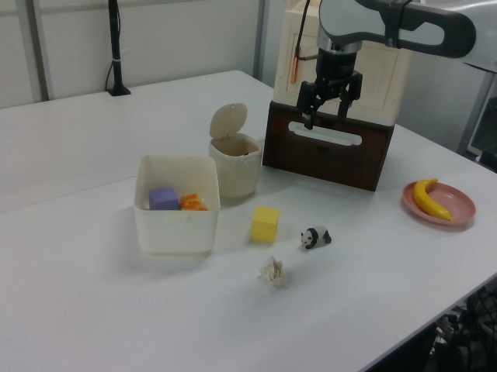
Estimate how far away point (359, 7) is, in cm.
70.4
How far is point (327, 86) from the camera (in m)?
0.946
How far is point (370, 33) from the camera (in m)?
0.709
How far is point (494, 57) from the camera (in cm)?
62.4
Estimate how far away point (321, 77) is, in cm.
93.0
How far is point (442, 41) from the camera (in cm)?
63.9
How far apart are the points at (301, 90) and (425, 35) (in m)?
0.324
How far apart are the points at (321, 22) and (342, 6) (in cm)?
5.0
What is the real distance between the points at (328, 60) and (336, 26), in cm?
16.7
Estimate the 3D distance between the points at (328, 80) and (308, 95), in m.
0.050
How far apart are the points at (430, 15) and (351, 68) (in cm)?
28.2
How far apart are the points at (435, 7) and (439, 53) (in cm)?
6.2
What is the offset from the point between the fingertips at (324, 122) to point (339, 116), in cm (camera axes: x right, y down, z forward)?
3.6, -1.5, 2.1
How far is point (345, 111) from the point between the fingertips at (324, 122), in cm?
5.0
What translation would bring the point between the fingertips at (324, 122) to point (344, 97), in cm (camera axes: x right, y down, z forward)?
3.5, -4.7, -3.2
